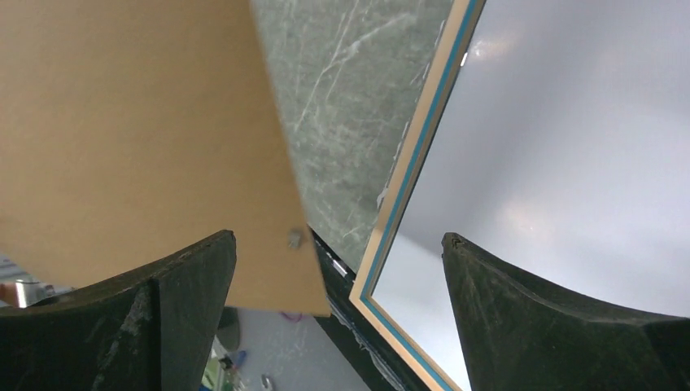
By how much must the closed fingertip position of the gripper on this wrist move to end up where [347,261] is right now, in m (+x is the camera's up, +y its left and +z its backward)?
(-0.072, -0.001, -0.330)

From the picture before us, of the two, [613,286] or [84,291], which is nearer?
[84,291]

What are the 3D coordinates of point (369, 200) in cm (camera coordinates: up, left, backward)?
(-0.8, -2.3, -43.5)

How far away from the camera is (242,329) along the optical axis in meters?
0.783

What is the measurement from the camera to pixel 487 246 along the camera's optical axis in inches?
12.83

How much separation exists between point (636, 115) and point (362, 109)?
0.266 metres

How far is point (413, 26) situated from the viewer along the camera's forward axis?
0.357 meters

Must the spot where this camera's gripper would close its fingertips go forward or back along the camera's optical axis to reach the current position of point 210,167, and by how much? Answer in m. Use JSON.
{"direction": "forward", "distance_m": 0.058}

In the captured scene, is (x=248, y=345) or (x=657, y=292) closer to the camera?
(x=657, y=292)

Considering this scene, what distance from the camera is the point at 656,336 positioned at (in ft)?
0.147

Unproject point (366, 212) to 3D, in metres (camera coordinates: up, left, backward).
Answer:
(-0.023, -0.019, -0.442)

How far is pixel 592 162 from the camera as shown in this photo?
256 millimetres

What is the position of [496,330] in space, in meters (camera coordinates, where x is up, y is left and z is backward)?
(-0.036, -0.038, -0.093)

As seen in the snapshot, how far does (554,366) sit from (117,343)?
0.292ft

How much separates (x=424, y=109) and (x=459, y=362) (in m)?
0.260

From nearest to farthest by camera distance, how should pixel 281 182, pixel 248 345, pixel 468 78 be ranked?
pixel 281 182, pixel 468 78, pixel 248 345

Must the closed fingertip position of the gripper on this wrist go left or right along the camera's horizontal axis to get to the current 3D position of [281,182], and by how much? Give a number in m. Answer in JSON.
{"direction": "left", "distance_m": 0.036}

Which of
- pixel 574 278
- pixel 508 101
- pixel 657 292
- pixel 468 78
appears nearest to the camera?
pixel 657 292

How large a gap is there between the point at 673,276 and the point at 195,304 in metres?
0.288

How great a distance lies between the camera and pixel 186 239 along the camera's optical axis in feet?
0.830

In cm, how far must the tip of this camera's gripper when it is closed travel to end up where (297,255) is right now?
11.2

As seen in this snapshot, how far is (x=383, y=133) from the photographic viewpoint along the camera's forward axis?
1.327 feet

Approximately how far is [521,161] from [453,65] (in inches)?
4.13

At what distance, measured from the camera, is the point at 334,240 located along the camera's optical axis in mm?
497

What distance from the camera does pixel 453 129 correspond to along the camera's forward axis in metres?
0.337

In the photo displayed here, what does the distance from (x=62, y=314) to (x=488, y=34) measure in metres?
0.332

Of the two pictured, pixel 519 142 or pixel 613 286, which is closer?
pixel 613 286
